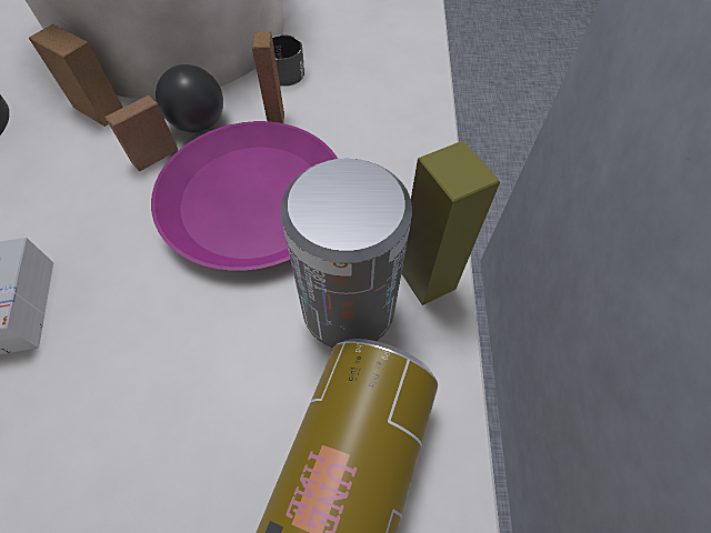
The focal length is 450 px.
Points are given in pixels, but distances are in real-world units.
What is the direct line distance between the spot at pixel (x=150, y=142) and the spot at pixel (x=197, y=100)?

about 5.4 centimetres

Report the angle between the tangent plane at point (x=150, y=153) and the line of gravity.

about 0°

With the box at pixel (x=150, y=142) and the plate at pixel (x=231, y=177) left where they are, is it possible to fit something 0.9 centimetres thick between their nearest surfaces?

yep

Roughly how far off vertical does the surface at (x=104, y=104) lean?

about 0°

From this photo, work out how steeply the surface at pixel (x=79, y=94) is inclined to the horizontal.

about 89°

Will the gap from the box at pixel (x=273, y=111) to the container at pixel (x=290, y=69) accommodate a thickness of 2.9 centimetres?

yep

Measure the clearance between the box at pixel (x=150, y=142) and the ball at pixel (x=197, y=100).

about 0.4 centimetres

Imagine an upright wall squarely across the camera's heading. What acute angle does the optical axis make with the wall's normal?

about 59°

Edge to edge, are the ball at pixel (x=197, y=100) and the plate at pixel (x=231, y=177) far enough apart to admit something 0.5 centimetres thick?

yep

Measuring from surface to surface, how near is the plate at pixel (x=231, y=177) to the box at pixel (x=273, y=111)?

about 0.9 centimetres

